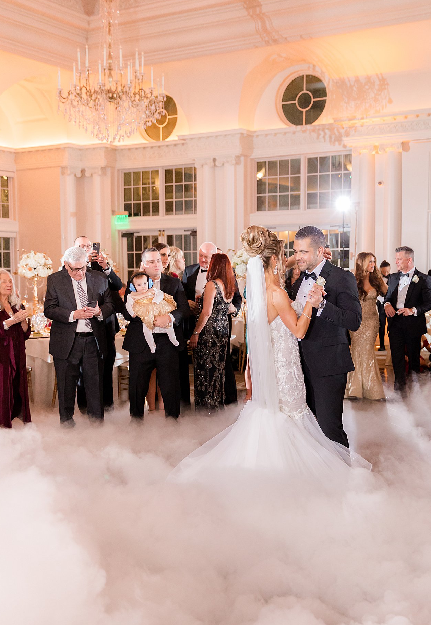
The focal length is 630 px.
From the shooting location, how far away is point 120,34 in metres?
13.0

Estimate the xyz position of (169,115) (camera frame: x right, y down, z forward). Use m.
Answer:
(-1.07, -4.57, 14.51)

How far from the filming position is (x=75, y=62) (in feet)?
44.0

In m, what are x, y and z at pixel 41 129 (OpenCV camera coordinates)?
(-4.20, -4.42, 15.07)

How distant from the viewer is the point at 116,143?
14662 mm

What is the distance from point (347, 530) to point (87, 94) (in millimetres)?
7639

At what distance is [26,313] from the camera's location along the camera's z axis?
213 inches

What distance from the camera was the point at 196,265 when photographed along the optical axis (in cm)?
639

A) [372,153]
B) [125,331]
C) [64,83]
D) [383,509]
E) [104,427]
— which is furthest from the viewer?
[64,83]

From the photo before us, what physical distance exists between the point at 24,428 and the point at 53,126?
1112cm

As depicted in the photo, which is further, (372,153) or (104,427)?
(372,153)

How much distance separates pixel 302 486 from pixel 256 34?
1029 cm

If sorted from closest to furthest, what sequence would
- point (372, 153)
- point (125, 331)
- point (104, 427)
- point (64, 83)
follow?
point (104, 427), point (125, 331), point (372, 153), point (64, 83)

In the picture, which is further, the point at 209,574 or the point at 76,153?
the point at 76,153

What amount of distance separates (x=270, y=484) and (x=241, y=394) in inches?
138

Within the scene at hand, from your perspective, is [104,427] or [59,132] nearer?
[104,427]

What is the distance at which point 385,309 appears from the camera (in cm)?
698

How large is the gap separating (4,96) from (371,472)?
1388 cm

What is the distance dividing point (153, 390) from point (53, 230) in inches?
381

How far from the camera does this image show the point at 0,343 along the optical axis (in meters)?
5.44

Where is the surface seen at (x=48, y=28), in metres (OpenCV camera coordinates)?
(-3.35, -5.69, 12.51)

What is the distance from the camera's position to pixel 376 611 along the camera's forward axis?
288 cm

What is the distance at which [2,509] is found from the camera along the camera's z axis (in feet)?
12.0
